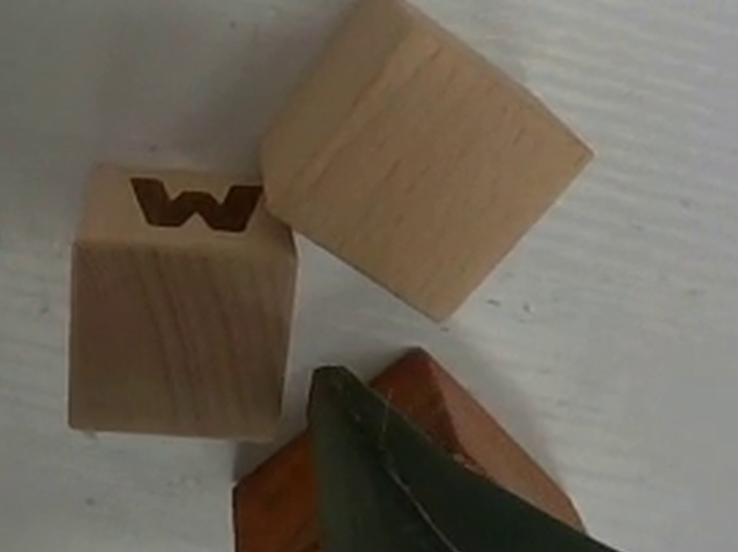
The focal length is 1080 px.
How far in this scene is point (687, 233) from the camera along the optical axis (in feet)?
0.595

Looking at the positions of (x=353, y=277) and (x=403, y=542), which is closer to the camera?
(x=403, y=542)

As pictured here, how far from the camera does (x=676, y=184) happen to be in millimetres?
177

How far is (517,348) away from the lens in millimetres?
186

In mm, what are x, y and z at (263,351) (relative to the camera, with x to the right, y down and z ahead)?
(-14, 10, 147)

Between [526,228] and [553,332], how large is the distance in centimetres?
4.6

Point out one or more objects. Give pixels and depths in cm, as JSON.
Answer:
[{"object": "reddish-brown wooden wedge", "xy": [269, 534], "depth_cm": 17.2}, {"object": "dark letter", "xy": [159, 209], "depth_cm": 15.1}, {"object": "plain pale wooden cube", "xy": [422, 151], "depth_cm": 13.8}]

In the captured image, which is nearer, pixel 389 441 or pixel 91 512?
pixel 389 441

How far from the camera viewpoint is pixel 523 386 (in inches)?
7.46

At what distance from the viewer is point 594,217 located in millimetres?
178

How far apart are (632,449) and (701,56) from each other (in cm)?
6.9

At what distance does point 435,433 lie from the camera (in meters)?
0.165

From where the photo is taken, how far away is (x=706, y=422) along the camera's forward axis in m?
0.198

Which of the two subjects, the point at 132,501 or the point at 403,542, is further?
the point at 132,501

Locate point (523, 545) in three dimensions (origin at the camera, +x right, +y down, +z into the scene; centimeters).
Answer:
(1.2, 2.1, 8.8)

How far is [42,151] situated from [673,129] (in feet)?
0.315

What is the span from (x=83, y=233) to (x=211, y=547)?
80mm

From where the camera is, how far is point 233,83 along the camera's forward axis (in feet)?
0.524
